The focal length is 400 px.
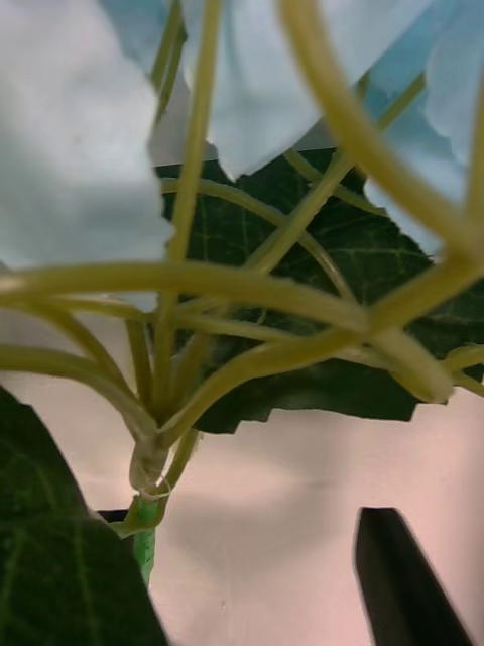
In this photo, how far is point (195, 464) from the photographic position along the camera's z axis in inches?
4.44

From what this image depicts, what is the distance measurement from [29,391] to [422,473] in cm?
11.2

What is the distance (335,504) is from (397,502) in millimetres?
18

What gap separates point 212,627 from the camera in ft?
0.419

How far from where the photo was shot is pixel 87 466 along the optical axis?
0.115 metres

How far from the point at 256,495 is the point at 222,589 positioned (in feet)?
0.122

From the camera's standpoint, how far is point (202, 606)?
126 millimetres

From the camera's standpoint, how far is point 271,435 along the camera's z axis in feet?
0.357

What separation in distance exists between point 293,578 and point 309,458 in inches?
1.67

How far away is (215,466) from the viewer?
112 mm

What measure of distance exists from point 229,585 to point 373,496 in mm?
54

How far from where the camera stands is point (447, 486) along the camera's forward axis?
110 mm

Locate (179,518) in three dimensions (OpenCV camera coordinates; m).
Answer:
(-0.017, 0.058, 0.118)

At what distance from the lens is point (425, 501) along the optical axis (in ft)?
0.365

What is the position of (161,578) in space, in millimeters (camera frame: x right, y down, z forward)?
(-24, 80, 124)

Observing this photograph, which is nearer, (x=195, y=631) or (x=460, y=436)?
(x=460, y=436)

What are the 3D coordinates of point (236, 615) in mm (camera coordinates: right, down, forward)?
(0, 93, 126)

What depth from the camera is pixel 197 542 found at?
0.392 feet

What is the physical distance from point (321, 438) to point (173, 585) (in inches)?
2.72
